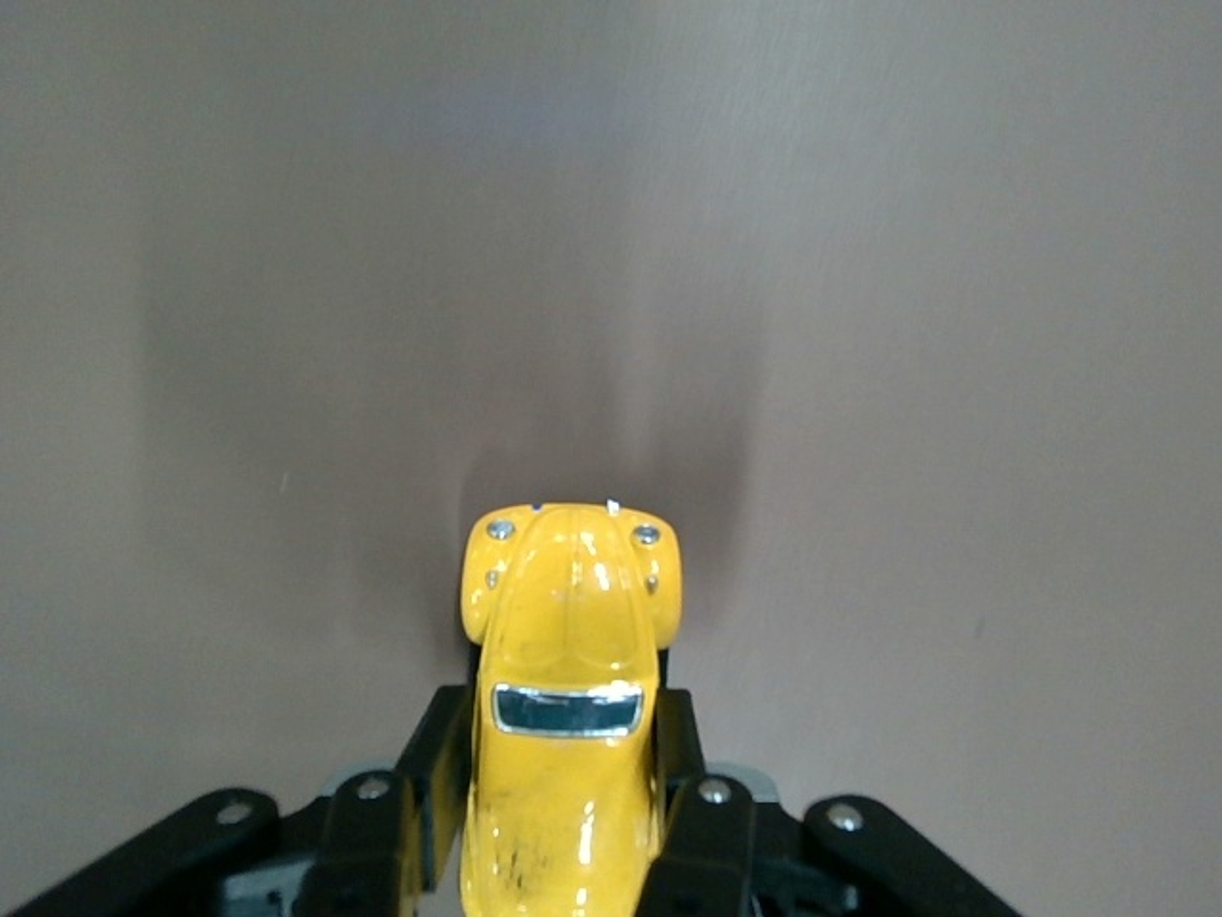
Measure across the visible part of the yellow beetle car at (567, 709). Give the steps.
Real span ≈ 3.3 cm
Opposite edges: (476, 709), (652, 709)
Span in the image = 652 - 476 = 176 px
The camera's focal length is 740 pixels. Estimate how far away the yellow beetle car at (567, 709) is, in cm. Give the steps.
Distance from the camera = focal length * real span / span in the image = 740 * 3.3 / 176 = 13.9 cm
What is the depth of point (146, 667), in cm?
17.3
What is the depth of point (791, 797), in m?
0.18
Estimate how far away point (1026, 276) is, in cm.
17.1
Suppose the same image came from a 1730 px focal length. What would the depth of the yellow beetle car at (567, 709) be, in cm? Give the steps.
Distance from the camera = focal length * real span / span in the image = 1730 * 3.3 / 176 = 32.4 cm
